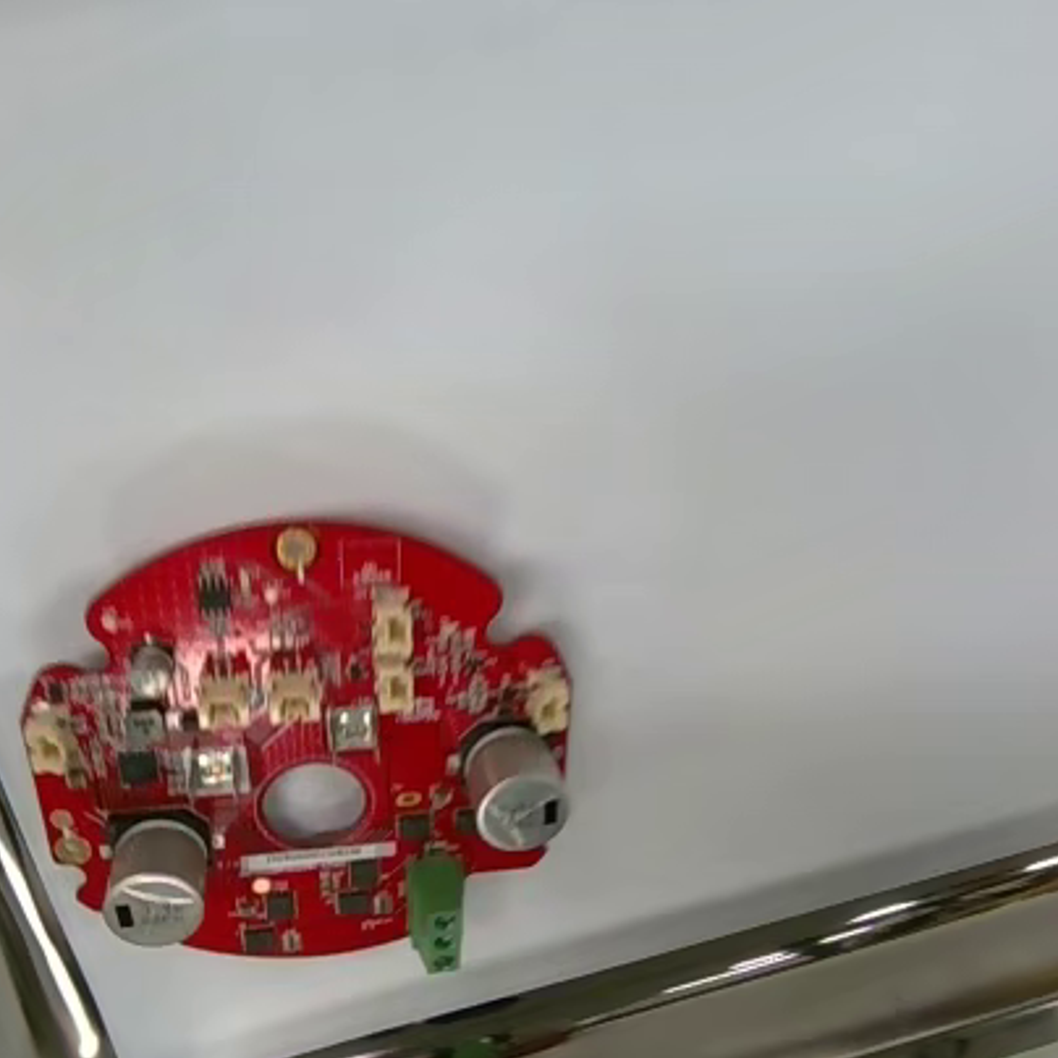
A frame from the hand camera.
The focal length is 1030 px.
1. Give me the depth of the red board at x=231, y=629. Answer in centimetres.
16.3 centimetres
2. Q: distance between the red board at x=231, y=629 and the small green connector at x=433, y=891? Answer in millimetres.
62 millimetres
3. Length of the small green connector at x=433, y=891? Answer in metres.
0.022 metres
